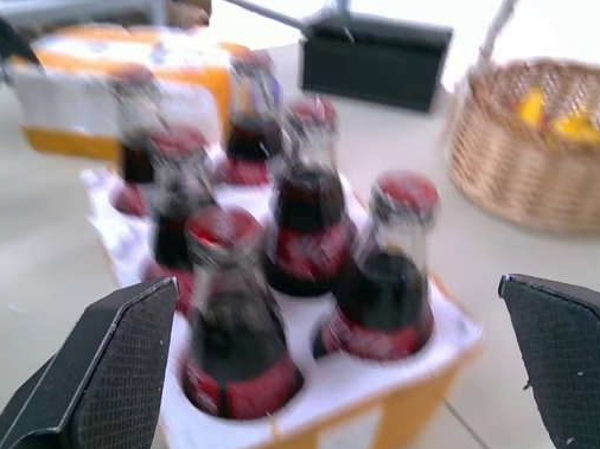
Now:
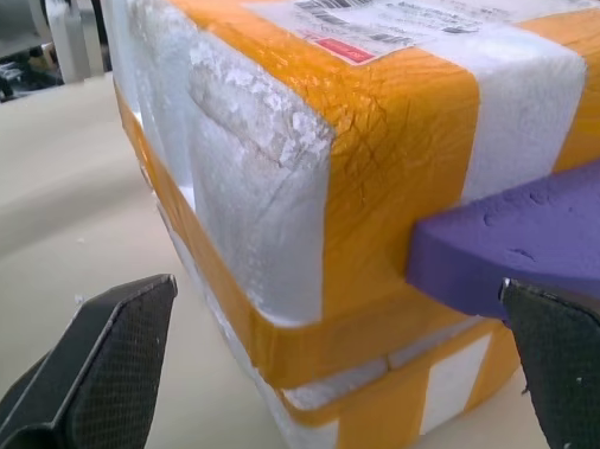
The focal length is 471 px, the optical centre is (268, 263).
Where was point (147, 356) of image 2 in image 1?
on the gripper
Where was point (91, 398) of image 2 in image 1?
on the gripper
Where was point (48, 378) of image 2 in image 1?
on the gripper
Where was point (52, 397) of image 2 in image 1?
on the gripper
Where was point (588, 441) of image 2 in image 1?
on the gripper
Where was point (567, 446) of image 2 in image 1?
on the gripper
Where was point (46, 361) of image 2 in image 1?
on the gripper
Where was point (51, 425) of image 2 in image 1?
on the gripper
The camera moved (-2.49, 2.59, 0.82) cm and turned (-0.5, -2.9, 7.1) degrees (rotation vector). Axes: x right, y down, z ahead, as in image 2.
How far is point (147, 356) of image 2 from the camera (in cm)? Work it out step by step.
In image 1: it moves with the camera, so can't triangulate
Estimated depth ≈ 8.6 cm
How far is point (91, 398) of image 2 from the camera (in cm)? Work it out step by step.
In image 1: it moves with the camera, so can't triangulate
Estimated depth ≈ 6.4 cm
